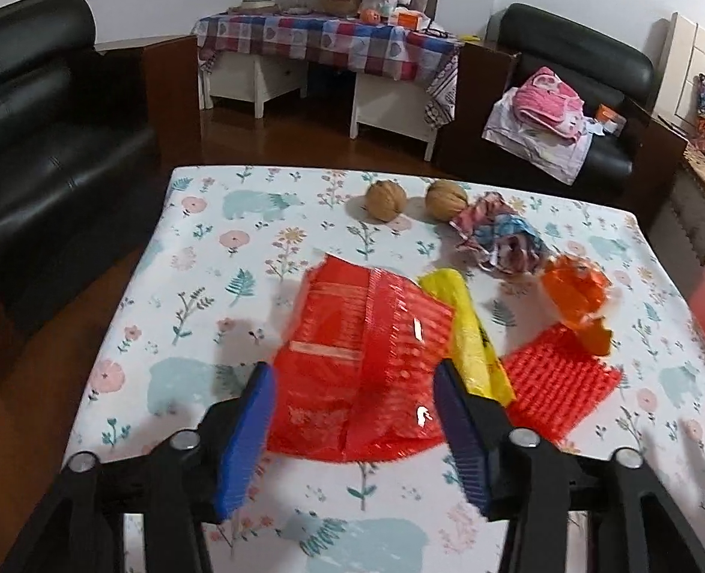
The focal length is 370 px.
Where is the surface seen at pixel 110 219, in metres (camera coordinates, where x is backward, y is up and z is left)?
(-0.763, 0.161, 0.599)

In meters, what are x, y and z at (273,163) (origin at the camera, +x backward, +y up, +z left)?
(-1.375, 0.480, 0.311)

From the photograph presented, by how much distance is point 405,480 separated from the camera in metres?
0.160

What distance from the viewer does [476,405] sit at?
9.0 cm

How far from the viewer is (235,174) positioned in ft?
1.031

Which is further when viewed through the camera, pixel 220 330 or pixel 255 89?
pixel 255 89

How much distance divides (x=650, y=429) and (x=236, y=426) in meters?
0.262

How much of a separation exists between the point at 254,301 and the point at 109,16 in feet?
5.326

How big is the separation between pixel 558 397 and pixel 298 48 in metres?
1.615

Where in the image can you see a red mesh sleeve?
[559, 385]

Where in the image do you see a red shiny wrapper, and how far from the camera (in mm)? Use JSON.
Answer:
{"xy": [361, 367], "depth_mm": 143}

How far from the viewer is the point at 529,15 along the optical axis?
4.086 feet

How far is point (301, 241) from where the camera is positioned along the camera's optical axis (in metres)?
0.275

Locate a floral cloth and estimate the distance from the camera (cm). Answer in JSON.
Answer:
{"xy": [217, 289], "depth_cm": 23.1}

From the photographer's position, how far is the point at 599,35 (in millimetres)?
1153

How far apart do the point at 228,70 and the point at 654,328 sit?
1954 millimetres

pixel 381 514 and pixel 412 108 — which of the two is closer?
pixel 381 514

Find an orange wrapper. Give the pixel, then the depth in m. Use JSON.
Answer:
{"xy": [577, 292], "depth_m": 0.202}

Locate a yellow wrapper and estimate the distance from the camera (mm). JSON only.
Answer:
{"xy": [466, 337], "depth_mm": 192}

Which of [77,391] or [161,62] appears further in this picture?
[161,62]

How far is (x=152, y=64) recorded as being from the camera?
0.671m

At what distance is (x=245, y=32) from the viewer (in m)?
1.358

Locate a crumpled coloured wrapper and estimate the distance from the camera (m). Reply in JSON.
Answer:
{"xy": [499, 235], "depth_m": 0.247}
